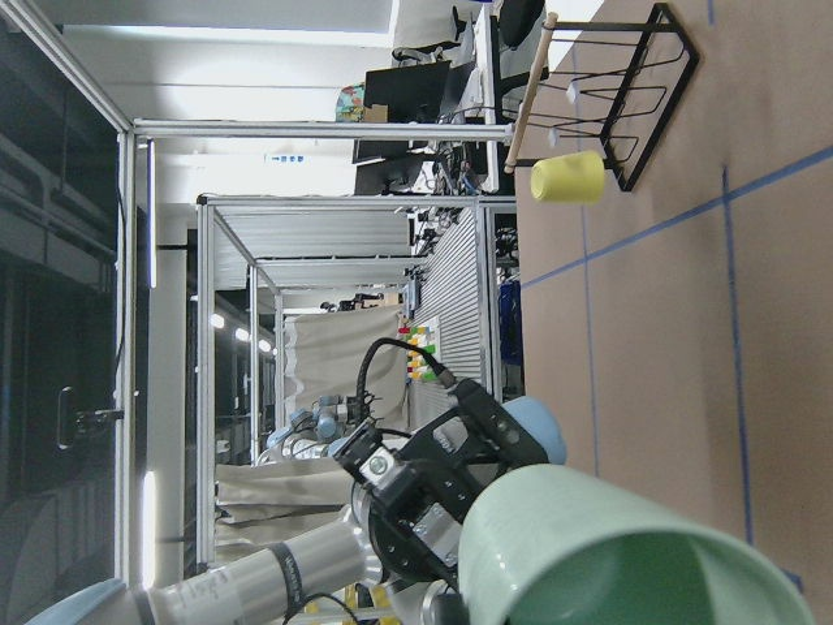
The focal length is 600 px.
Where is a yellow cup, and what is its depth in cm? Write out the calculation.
Position in the image: (570, 179)
Edge pixels: (531, 177), (603, 177)
Span in pixels = 603 - 531 = 72 px
True span ≈ 9.8 cm
Depth = focal length · true span / span in pixels = 600 · 9.8 / 72 = 81.7 cm
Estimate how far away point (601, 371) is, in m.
1.035
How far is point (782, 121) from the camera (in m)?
0.594
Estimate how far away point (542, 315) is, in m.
1.335
